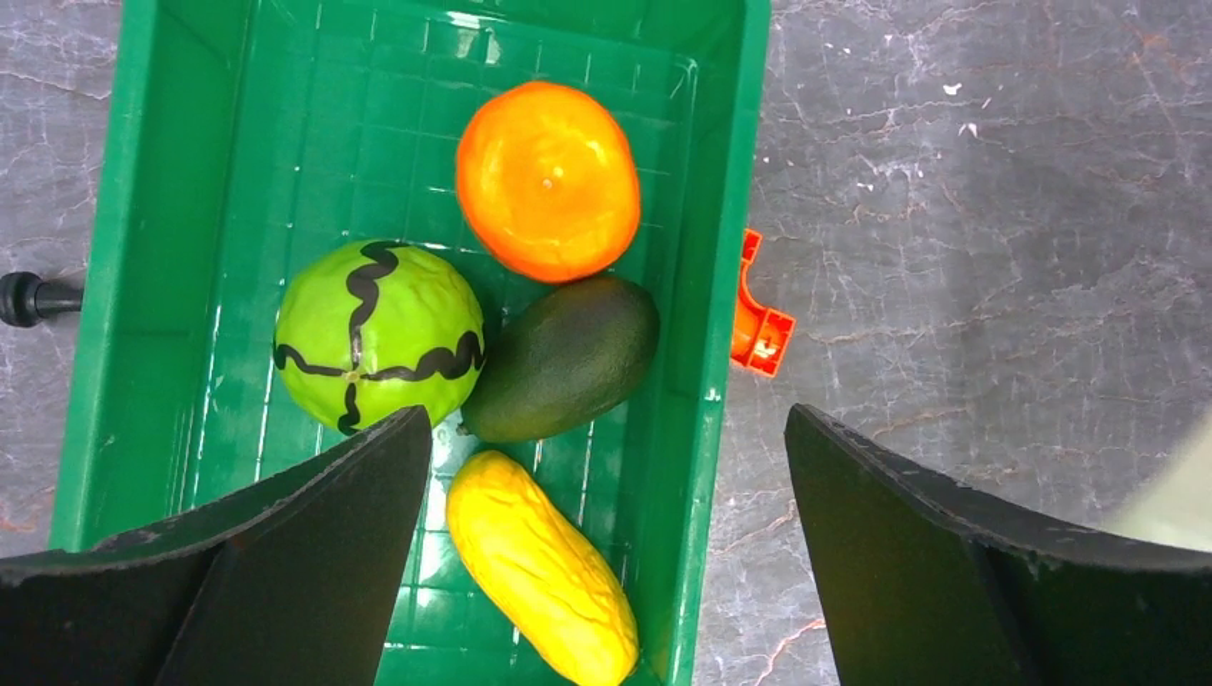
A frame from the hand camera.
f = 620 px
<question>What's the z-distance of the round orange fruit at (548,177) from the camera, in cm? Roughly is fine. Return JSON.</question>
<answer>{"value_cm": 25}</answer>
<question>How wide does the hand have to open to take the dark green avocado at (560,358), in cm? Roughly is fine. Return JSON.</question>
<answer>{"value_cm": 5}</answer>
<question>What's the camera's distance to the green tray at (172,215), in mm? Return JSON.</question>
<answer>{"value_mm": 248}</answer>
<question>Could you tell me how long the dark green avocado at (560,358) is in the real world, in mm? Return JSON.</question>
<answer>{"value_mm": 96}</answer>
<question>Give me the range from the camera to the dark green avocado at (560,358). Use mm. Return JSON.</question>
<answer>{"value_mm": 252}</answer>
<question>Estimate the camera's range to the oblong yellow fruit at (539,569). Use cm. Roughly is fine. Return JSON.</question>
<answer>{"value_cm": 26}</answer>
